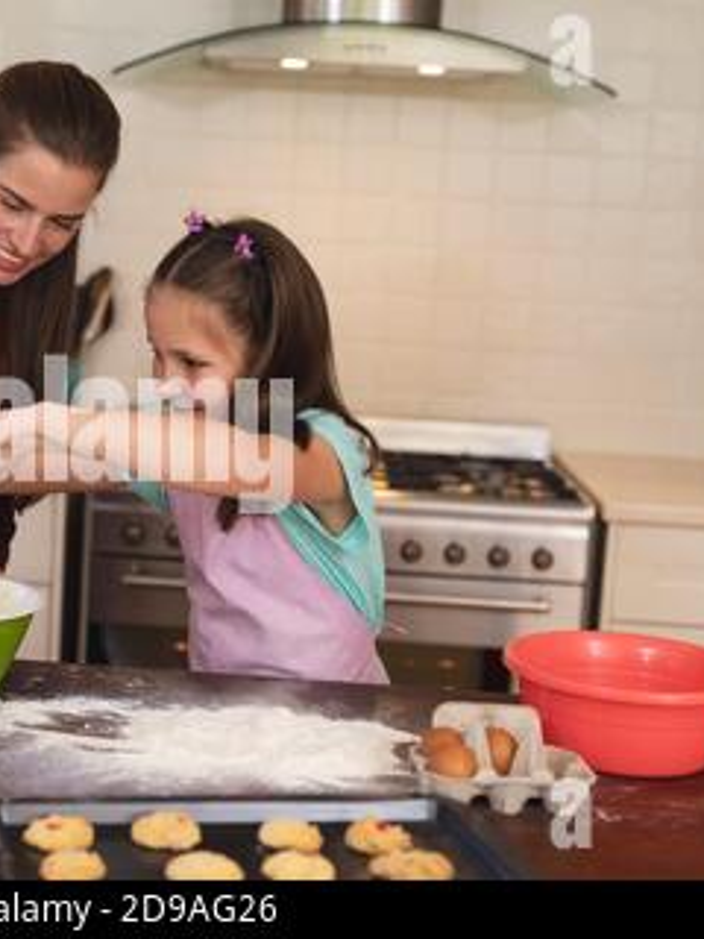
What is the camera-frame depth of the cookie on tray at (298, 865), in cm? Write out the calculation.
Edges: (260, 866), (334, 866)
Actual span across the view ≈ 6.0 cm
Apparent span = 334 - 260 = 74 px
Focal length ≈ 1660 px
Distance from the camera = focal length × actual span / apparent span = 1660 × 6.0 / 74 = 134.6 cm
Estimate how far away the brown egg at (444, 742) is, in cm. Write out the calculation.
Edges: (419, 746), (462, 735)
Actual span across the view ≈ 4.3 cm
Apparent span = √((462 - 419)² + (746 - 735)²) = 44 px
Distance from the camera = focal length × actual span / apparent span = 1660 × 4.3 / 44 = 162.2 cm
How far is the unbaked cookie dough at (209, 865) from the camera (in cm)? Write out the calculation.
Edges: (164, 870), (243, 870)
Actual span across the view ≈ 6.4 cm
Apparent span = 243 - 164 = 79 px
Distance from the camera = focal length × actual span / apparent span = 1660 × 6.4 / 79 = 134.5 cm
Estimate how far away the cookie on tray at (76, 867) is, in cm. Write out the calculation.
Edges: (38, 866), (107, 867)
Actual span across the view ≈ 5.4 cm
Apparent span = √((107 - 38)² + (867 - 866)²) = 69 px
Distance from the camera = focal length × actual span / apparent span = 1660 × 5.4 / 69 = 129.9 cm
